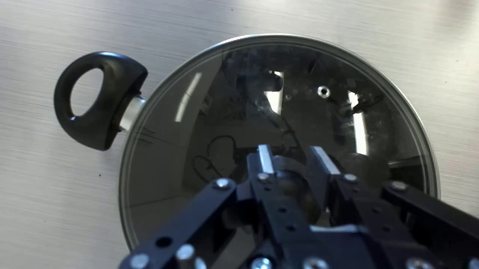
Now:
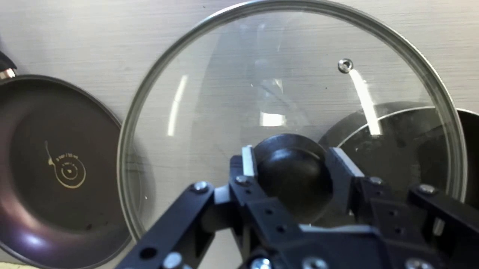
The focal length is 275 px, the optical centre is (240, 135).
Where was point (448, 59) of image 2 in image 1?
[361, 43]
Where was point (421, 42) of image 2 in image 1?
[334, 18]
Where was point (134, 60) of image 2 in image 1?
out of view
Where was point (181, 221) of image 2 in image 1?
on the gripper
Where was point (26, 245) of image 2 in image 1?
out of view
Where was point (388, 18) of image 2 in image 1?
out of view
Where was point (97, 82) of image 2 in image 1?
out of view
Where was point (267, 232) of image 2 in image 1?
on the gripper
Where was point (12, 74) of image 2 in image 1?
out of view
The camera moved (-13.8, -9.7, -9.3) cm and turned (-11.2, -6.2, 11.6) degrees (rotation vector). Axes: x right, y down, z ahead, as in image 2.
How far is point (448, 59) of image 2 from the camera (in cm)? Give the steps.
In image 1: (361, 43)
Lens distortion: small
Without the rotation = (361, 43) rotated by (11.2, 6.2, -11.6) degrees = (383, -60)
Parallax in y = -60 - 59 = -119 px
Pixels from centre = -60 - 135 = -195 px
Depth = (focal length * move down - pixels from centre * move ahead) / parallax = (275 * (-9.7) - (-195) * (-9.3)) / (-119) = (-2667.5 - 1813.5) / (-119) = -4481 / (-119) = 37.7 cm
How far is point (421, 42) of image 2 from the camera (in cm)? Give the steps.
In image 1: (334, 18)
Lens distortion: small
Without the rotation = (334, 18) rotated by (11.2, 6.2, -11.6) degrees = (346, -83)
Parallax in y = -83 - 42 = -125 px
Pixels from centre = -83 - 135 = -218 px
Depth = (focal length * move down - pixels from centre * move ahead) / parallax = (275 * (-9.7) - (-218) * (-9.3)) / (-125) = (-2667.5 - 2027.4) / (-125) = -4694.9 / (-125) = 37.6 cm
